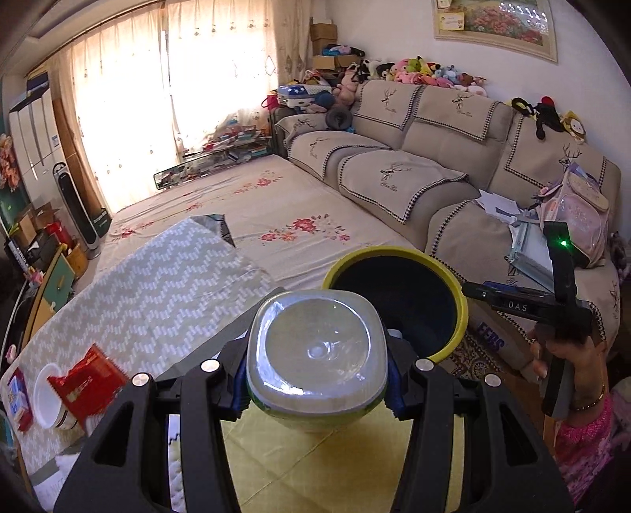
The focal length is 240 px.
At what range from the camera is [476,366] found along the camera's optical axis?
2.726 ft

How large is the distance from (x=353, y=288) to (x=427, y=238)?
76.0 centimetres

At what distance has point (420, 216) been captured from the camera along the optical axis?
3.337 feet

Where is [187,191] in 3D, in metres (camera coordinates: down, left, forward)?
(-0.601, 1.098, 1.862)

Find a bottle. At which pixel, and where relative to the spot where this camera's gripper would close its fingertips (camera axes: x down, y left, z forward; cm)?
[315, 355], offset (-0.3, -0.1, -5.3)

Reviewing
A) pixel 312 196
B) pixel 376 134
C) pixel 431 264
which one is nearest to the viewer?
pixel 431 264

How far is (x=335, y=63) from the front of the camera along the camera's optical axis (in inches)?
71.79

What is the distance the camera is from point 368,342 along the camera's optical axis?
7.6 centimetres

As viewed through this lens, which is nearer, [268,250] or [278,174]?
[268,250]

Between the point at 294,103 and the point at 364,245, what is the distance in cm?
164.4

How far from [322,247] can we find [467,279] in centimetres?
69.0

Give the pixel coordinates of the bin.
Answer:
[459, 292]

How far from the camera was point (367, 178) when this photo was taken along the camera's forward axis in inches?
49.62

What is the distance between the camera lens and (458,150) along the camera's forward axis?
1196mm

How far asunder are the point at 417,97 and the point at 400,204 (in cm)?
103.4

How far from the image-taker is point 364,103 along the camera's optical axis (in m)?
1.789

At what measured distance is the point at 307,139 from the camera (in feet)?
5.764

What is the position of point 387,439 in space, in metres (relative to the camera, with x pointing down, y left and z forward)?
(0.163, -0.068, 0.170)

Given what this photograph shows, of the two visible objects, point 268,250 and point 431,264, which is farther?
point 268,250
